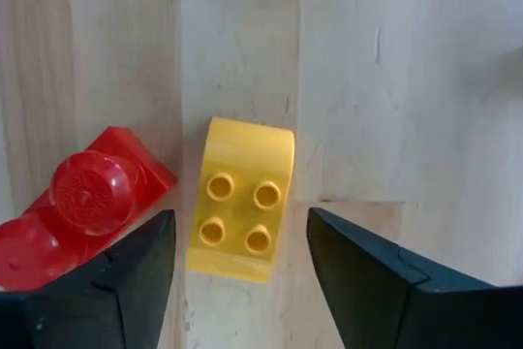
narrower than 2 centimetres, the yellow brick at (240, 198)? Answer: no
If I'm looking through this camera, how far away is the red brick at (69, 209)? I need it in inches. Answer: 3.8 inches
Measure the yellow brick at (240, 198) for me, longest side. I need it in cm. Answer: 5.9 centimetres
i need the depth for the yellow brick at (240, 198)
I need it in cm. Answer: 11.0 centimetres
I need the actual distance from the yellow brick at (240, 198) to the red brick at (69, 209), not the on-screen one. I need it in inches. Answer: 2.2 inches
